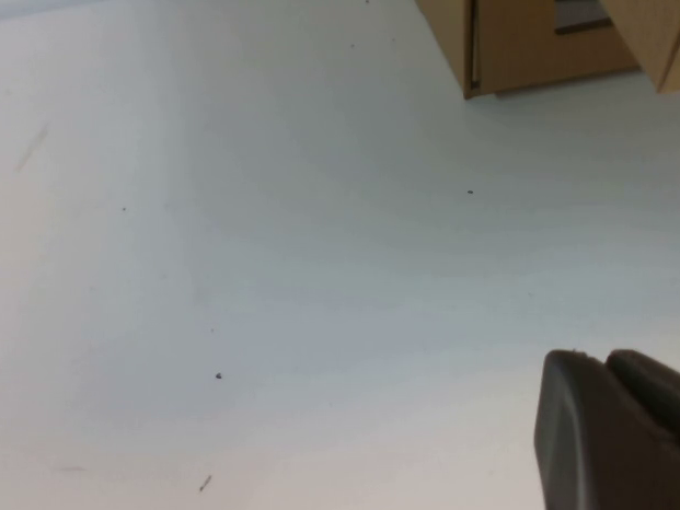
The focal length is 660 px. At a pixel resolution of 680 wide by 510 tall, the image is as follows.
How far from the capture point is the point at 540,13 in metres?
0.41

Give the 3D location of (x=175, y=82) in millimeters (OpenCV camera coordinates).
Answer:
(-130, -137, 532)

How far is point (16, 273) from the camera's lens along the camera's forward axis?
0.38 metres

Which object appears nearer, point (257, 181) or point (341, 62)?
point (257, 181)

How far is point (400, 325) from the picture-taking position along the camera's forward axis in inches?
11.98

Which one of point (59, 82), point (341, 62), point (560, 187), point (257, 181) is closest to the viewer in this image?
point (560, 187)

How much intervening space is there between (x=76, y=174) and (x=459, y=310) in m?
0.28

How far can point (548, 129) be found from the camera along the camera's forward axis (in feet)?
1.32

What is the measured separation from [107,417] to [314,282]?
11.3 cm

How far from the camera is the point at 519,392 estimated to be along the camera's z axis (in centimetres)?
26.8

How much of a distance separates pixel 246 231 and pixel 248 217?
0.01 m

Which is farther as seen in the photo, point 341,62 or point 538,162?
point 341,62

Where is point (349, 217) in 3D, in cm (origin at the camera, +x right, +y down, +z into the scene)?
(0.5, -2.1, 36.9)

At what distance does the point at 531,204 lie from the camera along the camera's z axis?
35.4cm

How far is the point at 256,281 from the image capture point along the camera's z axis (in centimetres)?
34.1

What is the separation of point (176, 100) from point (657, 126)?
1.090 ft

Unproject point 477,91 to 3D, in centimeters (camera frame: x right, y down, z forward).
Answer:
(9.1, -10.8, 44.0)

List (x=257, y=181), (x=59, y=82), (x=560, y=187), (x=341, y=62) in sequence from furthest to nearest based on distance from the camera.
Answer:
(x=59, y=82) → (x=341, y=62) → (x=257, y=181) → (x=560, y=187)

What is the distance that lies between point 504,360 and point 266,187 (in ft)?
0.61

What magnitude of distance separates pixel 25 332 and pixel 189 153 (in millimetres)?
162

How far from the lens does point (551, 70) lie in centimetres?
43.0

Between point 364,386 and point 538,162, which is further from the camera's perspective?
point 538,162

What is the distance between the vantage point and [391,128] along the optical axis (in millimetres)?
432
